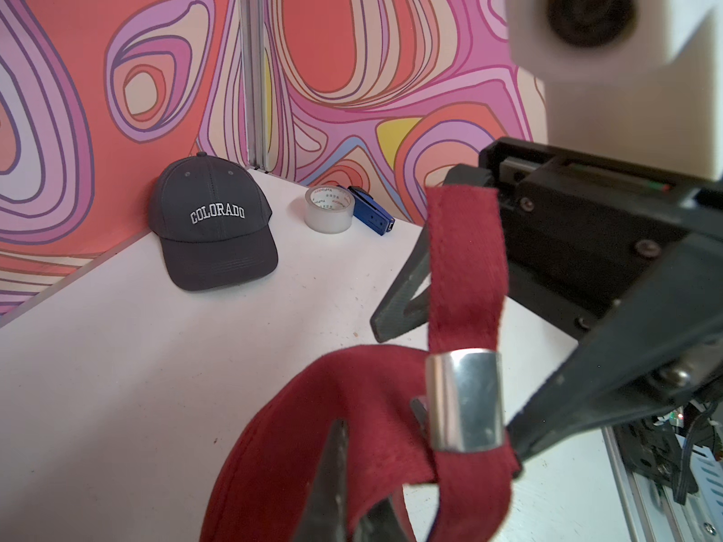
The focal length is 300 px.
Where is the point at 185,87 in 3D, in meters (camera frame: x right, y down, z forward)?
(-0.315, -0.308, 0.521)

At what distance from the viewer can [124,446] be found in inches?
10.95

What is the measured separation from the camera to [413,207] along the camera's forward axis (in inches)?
28.32

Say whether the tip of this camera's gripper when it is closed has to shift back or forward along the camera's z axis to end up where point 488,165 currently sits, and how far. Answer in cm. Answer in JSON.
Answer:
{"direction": "forward", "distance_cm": 5.0}

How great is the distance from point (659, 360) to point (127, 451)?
1.249 feet

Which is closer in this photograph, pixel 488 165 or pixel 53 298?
pixel 488 165

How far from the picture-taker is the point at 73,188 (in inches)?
15.70

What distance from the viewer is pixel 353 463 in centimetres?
7.5

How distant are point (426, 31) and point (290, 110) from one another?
1.058 feet

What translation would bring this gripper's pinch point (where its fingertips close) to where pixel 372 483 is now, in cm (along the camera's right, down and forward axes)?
(0.7, -0.5, -2.8)

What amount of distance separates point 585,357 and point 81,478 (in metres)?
0.38

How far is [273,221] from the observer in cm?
57.5

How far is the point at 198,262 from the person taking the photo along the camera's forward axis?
0.44 metres

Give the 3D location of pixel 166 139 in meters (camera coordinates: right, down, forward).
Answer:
(-0.347, -0.218, 0.514)

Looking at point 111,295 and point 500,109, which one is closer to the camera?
point 111,295

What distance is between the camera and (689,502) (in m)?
0.35

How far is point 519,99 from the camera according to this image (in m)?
0.54

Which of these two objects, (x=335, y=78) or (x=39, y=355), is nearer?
(x=39, y=355)

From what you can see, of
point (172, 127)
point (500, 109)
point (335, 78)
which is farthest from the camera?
point (335, 78)

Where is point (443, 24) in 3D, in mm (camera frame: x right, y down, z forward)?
(137, -393, 517)

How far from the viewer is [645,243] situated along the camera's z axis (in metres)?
0.10

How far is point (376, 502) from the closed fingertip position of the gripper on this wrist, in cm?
3.4

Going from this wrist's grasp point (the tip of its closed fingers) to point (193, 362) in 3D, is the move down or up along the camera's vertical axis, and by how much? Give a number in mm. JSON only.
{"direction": "down", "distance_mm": 52}

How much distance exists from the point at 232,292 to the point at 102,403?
18.5 centimetres

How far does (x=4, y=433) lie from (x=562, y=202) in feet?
1.52

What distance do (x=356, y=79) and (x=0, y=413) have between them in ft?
2.23

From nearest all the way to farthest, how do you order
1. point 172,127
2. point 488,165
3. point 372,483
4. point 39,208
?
point 372,483, point 488,165, point 39,208, point 172,127
